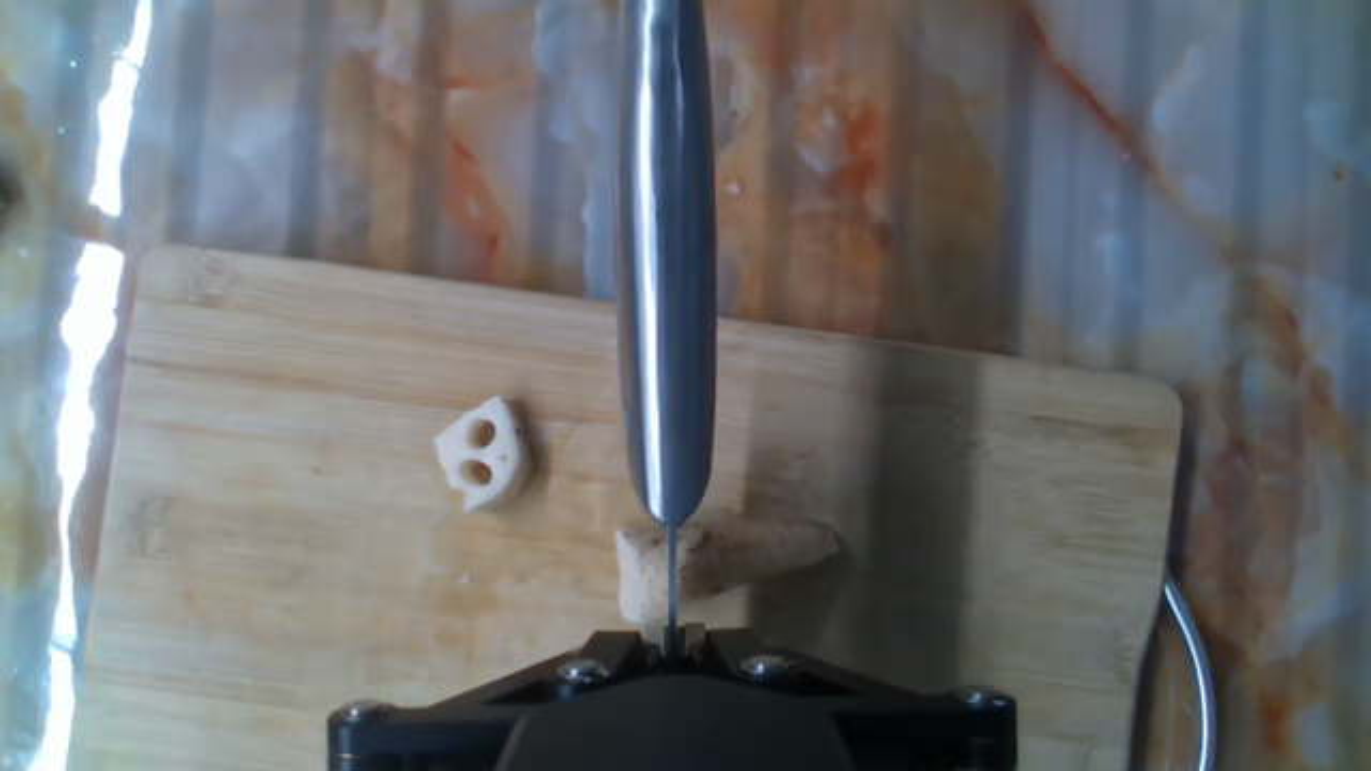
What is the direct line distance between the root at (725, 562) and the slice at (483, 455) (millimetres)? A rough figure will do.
81 mm.
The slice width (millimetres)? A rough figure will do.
27 mm.
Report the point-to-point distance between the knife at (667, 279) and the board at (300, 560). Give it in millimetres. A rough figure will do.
201 mm.
